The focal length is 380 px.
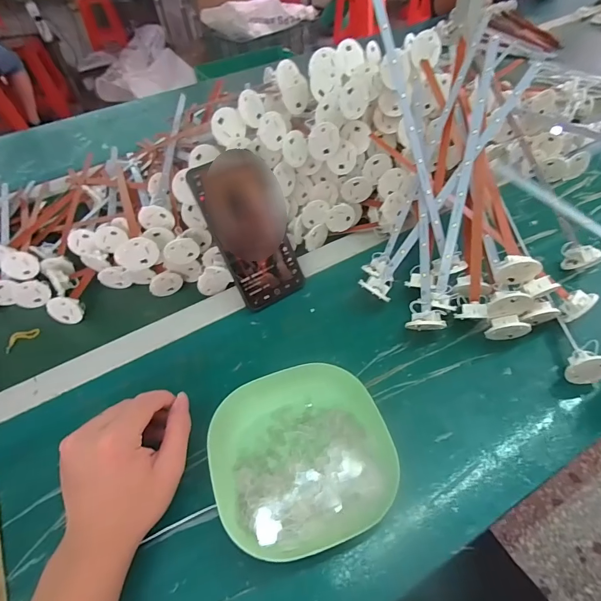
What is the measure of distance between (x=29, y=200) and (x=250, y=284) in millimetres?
470

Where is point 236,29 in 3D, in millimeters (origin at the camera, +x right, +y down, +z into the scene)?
(-369, -1552, 2191)

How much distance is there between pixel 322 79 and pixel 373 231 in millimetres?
189

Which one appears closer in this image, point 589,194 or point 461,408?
point 461,408

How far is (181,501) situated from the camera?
0.307 m

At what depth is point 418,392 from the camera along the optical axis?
358 mm

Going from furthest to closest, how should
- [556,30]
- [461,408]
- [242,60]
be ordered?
[242,60] > [556,30] > [461,408]

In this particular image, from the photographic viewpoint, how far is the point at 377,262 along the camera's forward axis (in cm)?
44.1

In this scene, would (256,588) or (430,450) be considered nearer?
(256,588)

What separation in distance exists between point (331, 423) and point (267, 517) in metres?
0.092

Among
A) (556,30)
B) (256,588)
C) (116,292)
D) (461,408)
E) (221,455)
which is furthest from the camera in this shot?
(556,30)

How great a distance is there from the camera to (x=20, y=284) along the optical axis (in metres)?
0.459

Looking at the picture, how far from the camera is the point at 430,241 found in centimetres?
41.8

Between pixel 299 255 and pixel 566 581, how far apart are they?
0.922 meters

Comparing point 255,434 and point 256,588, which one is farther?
point 255,434

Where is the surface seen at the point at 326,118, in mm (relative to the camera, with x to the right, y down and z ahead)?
(29, -200, 421)

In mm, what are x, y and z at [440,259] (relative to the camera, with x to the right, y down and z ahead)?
(154, -45, 420)

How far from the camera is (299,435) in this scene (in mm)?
340

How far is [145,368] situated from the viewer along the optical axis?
16.18 inches

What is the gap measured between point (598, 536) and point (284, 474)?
96.7 centimetres

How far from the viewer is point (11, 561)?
291 mm

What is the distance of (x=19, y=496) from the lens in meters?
0.321

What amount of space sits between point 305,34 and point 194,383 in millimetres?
2643
